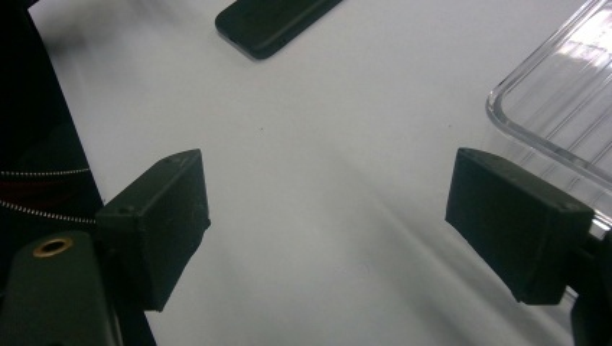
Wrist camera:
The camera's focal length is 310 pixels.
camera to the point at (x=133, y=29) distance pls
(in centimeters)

32.3

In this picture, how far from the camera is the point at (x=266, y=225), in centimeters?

16.8

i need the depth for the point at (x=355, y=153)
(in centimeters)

17.5

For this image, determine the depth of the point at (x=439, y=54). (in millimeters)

193

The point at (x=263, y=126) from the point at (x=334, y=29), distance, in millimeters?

95

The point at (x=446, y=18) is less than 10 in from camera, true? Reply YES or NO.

YES

